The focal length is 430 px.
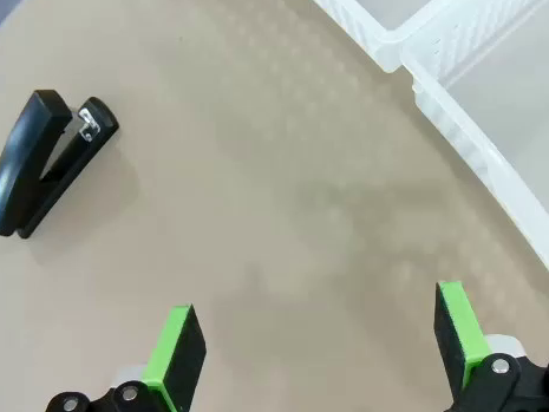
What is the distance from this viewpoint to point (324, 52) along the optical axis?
25.1cm

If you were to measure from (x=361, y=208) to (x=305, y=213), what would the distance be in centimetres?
3.3

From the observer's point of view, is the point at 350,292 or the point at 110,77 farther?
the point at 110,77

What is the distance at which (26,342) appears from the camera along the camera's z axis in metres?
0.30

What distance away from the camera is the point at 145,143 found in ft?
0.91

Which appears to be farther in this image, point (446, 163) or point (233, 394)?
point (233, 394)

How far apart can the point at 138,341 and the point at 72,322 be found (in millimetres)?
59

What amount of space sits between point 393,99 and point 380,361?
0.505 feet

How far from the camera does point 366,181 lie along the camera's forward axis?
9.54 inches

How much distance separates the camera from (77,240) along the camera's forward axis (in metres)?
0.29

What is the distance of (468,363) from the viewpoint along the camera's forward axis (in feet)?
0.31

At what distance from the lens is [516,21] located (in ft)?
0.72

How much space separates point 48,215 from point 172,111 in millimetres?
127

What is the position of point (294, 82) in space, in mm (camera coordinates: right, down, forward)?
(12, -76, 255)

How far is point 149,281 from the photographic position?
27.1 centimetres

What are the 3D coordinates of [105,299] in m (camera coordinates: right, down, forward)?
(-0.117, 0.066, 0.279)

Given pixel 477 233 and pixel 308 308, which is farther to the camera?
pixel 308 308
